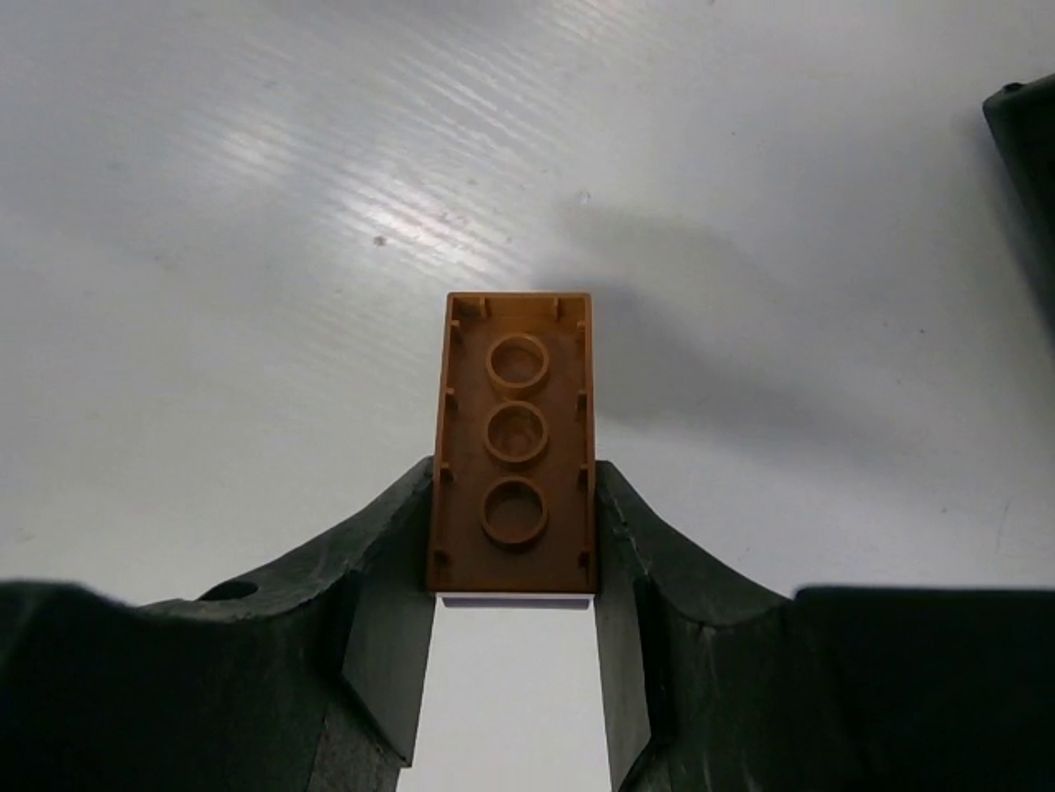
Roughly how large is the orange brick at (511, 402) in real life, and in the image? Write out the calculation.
Real size ≈ 6.3 cm
Opposite edges: (511, 294), (511, 593)
Size in pixels = 593 − 294 = 299 px
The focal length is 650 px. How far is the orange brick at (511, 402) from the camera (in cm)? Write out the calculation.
Distance from the camera = focal length × real size ÷ size in pixels = 650 × 6.3 ÷ 299 = 13.7 cm
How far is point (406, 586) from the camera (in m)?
0.104
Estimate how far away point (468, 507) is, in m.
0.128
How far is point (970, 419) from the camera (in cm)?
18.4
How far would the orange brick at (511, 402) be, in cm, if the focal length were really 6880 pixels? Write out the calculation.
Distance from the camera = focal length × real size ÷ size in pixels = 6880 × 6.3 ÷ 299 = 145.0 cm
